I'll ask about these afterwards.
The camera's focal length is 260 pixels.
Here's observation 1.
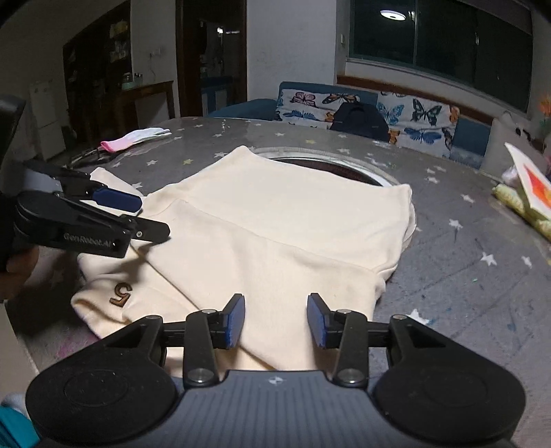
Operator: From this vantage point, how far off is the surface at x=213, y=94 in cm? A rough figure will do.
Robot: about 296cm
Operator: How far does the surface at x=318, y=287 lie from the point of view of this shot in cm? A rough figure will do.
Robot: about 18cm
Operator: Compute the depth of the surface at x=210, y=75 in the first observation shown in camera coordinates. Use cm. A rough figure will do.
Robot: about 300cm
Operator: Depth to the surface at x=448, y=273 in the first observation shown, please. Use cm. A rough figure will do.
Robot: about 20cm
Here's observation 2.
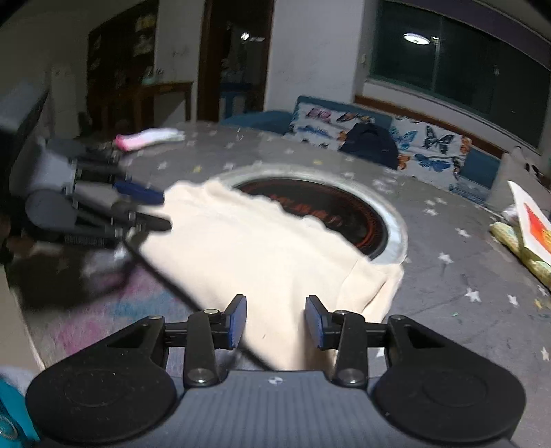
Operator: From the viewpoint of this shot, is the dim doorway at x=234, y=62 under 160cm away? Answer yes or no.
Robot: no
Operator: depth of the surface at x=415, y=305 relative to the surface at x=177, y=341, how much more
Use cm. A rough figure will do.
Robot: about 13cm
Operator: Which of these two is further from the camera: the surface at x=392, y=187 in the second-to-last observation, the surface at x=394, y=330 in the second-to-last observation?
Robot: the surface at x=392, y=187 in the second-to-last observation
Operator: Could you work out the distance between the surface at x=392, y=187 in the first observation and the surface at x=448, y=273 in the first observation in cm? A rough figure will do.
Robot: about 16cm
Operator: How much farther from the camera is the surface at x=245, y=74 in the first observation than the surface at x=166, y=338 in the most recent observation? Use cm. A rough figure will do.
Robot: 187cm
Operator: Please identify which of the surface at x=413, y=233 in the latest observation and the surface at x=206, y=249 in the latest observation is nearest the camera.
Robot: the surface at x=206, y=249 in the latest observation
